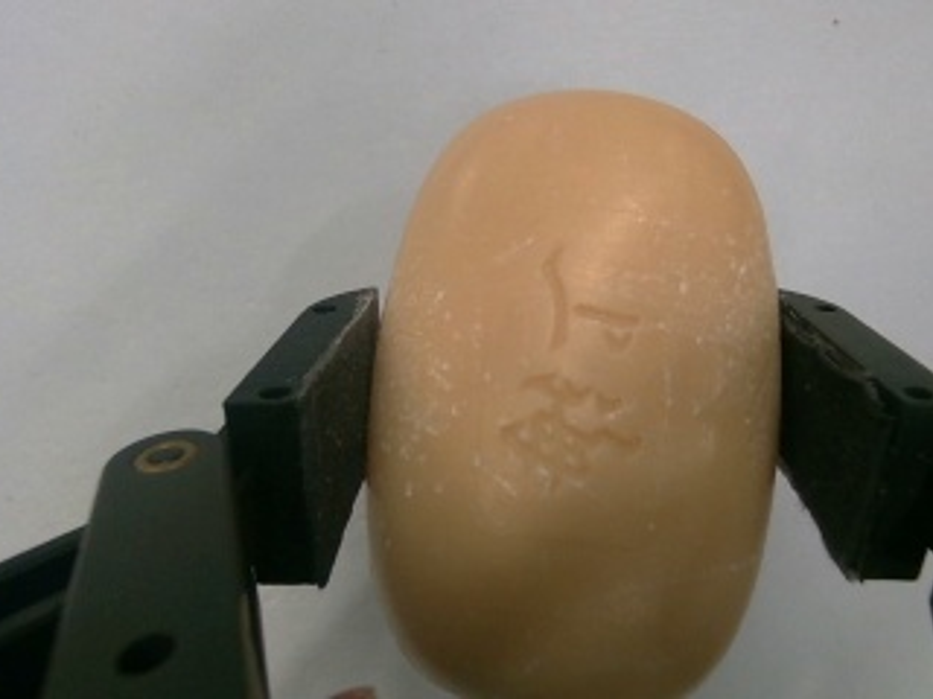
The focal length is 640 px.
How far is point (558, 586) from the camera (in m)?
0.074
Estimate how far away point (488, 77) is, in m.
0.148
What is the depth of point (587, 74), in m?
0.149
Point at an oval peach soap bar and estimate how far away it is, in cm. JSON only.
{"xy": [575, 374], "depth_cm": 7.3}
